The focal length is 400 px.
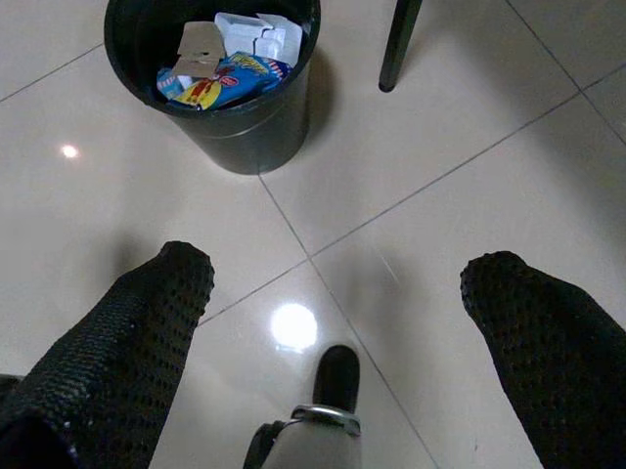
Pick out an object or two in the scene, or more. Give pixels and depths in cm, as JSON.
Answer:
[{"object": "white carton", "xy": [256, 32], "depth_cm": 55.4}, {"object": "torn brown cardboard scrap", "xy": [198, 44], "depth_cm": 55.0}]

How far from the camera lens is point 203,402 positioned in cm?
63.5

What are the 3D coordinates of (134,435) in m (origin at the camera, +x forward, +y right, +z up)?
(0.064, -0.029, -0.033)

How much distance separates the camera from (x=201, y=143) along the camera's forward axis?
56.4cm

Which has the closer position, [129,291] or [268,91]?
[129,291]

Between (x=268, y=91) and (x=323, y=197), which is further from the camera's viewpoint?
(x=323, y=197)

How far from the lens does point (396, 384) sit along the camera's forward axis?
62.6cm

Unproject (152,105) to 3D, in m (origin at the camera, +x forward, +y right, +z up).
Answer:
(0.452, -0.185, 0.146)

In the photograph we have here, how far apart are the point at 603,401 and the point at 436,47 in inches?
30.18

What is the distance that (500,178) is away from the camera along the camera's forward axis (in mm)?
670

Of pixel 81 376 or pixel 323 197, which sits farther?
pixel 323 197

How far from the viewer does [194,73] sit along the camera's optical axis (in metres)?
0.50

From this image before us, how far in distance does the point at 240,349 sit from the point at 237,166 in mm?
303

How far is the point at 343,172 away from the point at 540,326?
2.049ft

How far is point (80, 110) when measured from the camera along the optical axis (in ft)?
2.40

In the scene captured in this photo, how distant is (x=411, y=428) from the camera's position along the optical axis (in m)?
0.62

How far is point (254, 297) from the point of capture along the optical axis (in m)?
0.66

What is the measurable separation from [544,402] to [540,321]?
1.4cm
